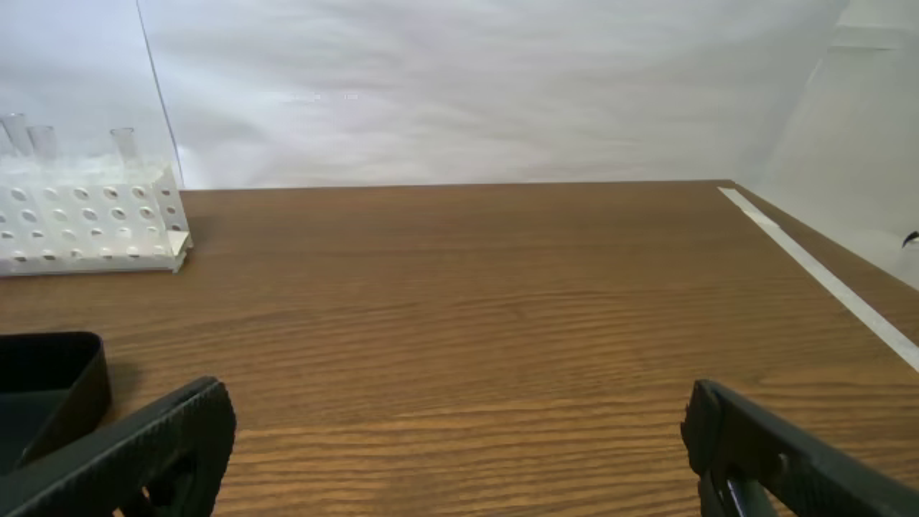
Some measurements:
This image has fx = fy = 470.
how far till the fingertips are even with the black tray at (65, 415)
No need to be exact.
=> 0.11 metres.
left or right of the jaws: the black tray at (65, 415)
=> Left.
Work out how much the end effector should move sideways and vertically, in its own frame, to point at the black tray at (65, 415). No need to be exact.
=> 0.22 metres left; 0.12 metres down.
